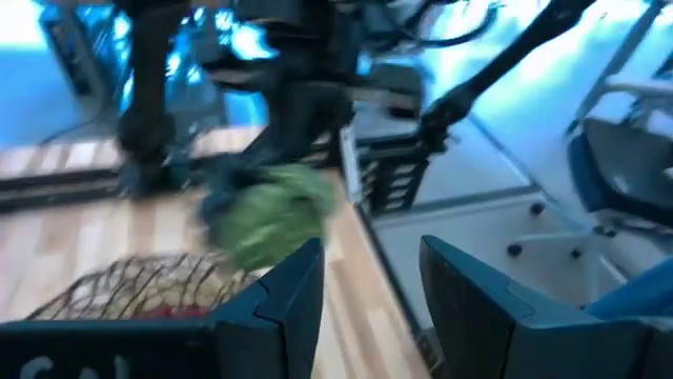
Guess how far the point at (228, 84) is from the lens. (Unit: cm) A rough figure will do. 28 cm
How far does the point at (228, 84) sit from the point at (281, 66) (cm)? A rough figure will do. 6 cm
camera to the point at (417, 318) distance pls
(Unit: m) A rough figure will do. 0.52 m
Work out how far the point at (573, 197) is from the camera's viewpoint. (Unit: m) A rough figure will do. 2.03 m
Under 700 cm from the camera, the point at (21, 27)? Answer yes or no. yes
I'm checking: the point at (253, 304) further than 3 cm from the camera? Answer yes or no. yes
